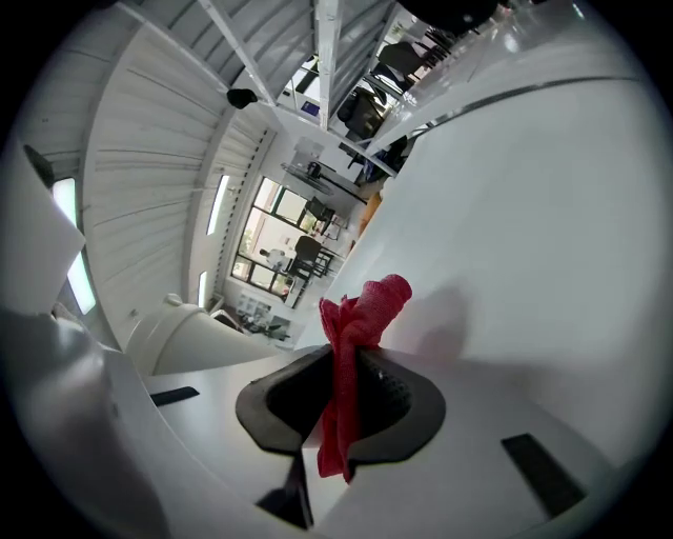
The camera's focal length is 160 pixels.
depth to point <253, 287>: 15 ft
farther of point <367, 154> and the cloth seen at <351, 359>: Point <367, 154>
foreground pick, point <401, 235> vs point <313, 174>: Point <401, 235>
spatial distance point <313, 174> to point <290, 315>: 13 ft
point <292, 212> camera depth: 13 ft
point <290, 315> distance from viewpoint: 15 ft
